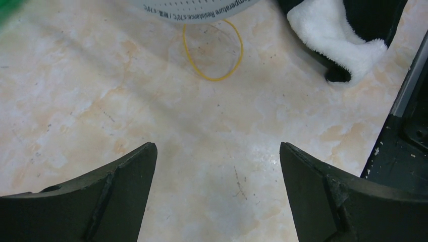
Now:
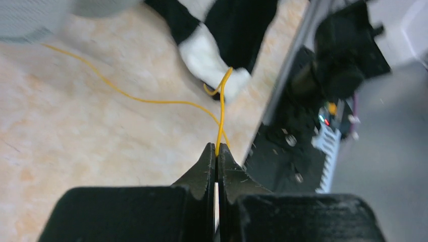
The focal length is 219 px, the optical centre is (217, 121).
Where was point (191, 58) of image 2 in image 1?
[306, 23]
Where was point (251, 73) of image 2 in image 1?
[389, 46]
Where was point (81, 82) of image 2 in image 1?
[175, 52]
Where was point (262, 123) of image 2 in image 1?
[392, 116]
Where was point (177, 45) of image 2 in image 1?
[283, 11]
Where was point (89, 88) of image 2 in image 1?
[183, 59]
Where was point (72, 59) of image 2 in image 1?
[168, 26]
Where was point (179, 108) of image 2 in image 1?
[284, 87]
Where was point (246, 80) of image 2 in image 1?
[381, 54]
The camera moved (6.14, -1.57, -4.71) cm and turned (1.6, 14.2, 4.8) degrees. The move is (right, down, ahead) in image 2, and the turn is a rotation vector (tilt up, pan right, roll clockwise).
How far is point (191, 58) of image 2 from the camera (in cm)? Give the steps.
In image 1: (306, 23)
Lens distortion: small
Corrected for the turn = (306, 23) rotated by (-1.6, -14.2, -4.8) degrees = (239, 31)
Parallax in x = 239 - 191 = 48 px
Pixels from centre = 239 - 217 = 22 px
Depth = (focal length × move right - pixels from centre × move ahead) / parallax = (219 × 6.14 - 22 × (-4.71)) / 48 = (1344.66 - (-103.62)) / 48 = 1448.28 / 48 = 30.2 cm
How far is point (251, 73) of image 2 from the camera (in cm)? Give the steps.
In image 1: (389, 46)
Lens distortion: small
Corrected for the turn = (389, 46) rotated by (-1.6, -14.2, -4.8) degrees = (308, 52)
Parallax in x = 308 - 251 = 57 px
Pixels from centre = 308 - 217 = 91 px
Depth = (focal length × move right - pixels from centre × move ahead) / parallax = (219 × 6.14 - 91 × (-4.71)) / 57 = (1344.66 - (-428.61)) / 57 = 1773.27 / 57 = 31.1 cm
